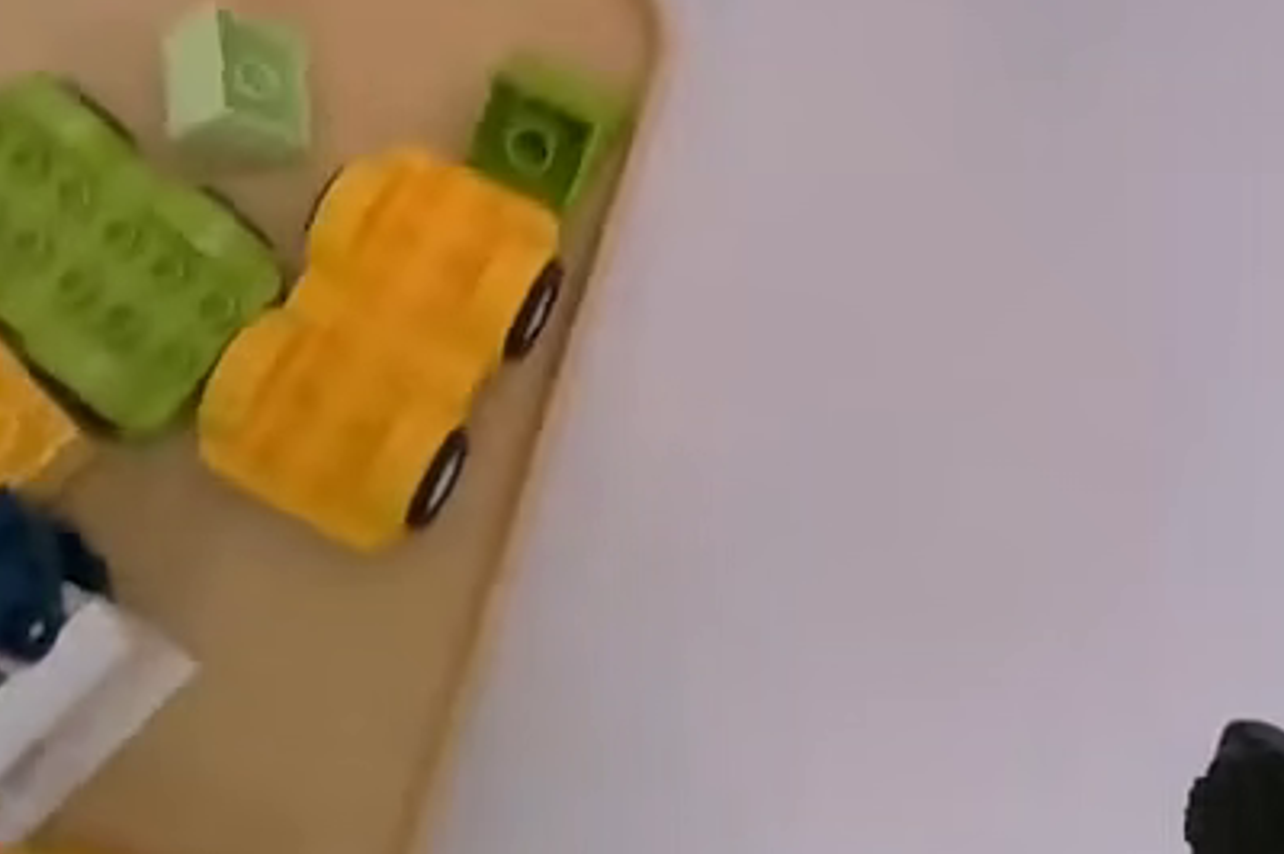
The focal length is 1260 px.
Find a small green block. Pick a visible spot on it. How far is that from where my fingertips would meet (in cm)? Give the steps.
Where the fingertips would meet: pixel (576, 794), depth ≈ 9.5 cm
Small green block: pixel (239, 110), depth ≈ 32.1 cm
Ahead = object depth - fingertip depth = 32.1 - 9.5 = 22.6 cm
Right of the fingertips ≈ -8.5 cm
Down from the fingertips ≈ -9.3 cm
Total distance = sqrt(ahead^2 + right^2 + down^2) = sqrt(22.6^2 + (-8.5)^2 + (-9.3)^2) = 25.9 cm
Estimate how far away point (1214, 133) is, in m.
0.349
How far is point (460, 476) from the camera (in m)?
0.317
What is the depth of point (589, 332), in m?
0.333
